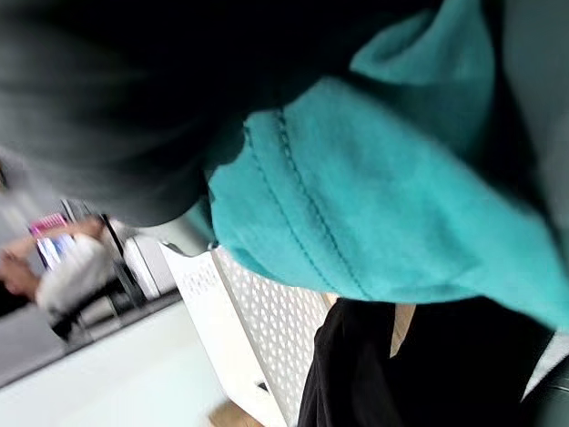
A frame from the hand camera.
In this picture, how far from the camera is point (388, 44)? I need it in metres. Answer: 0.078 m or so.
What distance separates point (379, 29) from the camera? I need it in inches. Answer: It's roughly 2.9 in from the lens.
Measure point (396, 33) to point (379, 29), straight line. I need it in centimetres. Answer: Around 0.4 cm, point to point.
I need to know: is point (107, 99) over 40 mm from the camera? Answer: Yes
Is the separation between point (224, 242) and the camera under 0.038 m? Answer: No
